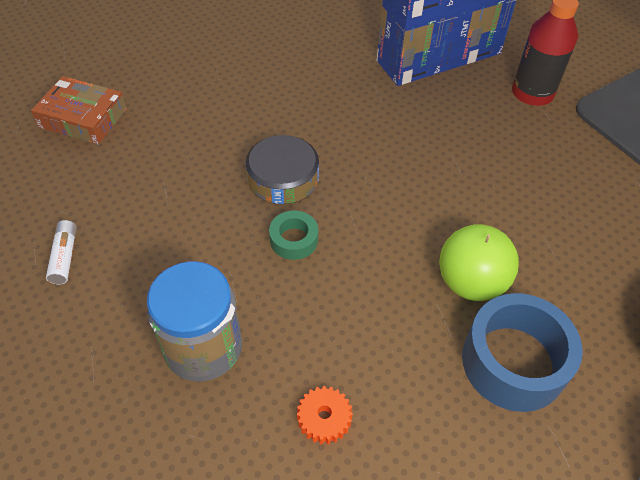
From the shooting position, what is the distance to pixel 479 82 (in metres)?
0.880

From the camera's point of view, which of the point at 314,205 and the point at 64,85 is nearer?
the point at 314,205

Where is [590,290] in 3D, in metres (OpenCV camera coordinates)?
(0.287, 0.054, 0.683)

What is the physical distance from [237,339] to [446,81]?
0.486 m

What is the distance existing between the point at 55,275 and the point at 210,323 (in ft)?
0.726

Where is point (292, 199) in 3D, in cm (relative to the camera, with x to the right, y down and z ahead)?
(-3.2, -4.7, 73.8)

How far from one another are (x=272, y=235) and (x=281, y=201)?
2.26 inches

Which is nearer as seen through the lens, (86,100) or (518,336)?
(518,336)

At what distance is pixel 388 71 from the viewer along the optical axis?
881 millimetres

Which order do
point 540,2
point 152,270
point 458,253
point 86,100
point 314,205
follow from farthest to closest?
point 540,2 → point 86,100 → point 314,205 → point 152,270 → point 458,253

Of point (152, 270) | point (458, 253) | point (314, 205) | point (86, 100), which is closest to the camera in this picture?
point (458, 253)

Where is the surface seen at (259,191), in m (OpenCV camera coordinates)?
(-0.069, -0.056, 0.737)

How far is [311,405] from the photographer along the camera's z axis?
0.589m

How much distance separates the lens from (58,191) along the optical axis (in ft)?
2.473

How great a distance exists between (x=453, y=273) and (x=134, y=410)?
332mm

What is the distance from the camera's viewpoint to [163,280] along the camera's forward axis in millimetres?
564

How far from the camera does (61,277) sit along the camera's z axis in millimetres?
668

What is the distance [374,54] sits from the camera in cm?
91.3

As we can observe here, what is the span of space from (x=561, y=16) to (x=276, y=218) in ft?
1.361

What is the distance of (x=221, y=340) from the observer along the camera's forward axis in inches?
22.33

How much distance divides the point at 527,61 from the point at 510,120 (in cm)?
7.6

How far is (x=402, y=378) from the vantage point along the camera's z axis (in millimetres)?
620
